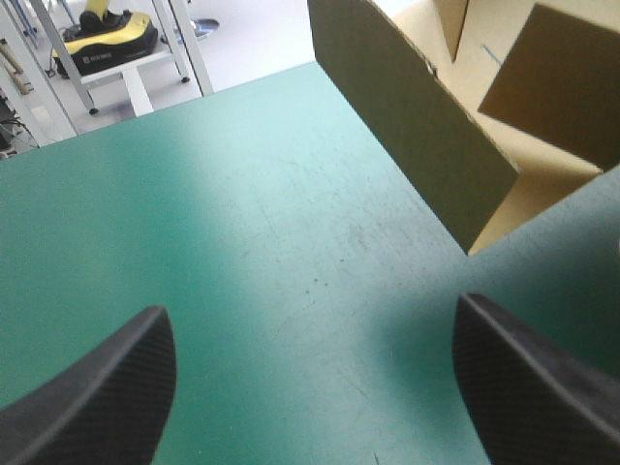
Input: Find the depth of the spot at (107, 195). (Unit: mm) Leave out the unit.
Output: 575
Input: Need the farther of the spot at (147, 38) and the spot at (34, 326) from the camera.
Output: spot at (147, 38)
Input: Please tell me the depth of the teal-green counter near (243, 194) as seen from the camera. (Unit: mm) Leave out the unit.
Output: 529
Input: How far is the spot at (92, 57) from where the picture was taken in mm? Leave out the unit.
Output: 3165
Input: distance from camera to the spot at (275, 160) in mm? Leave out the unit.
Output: 572
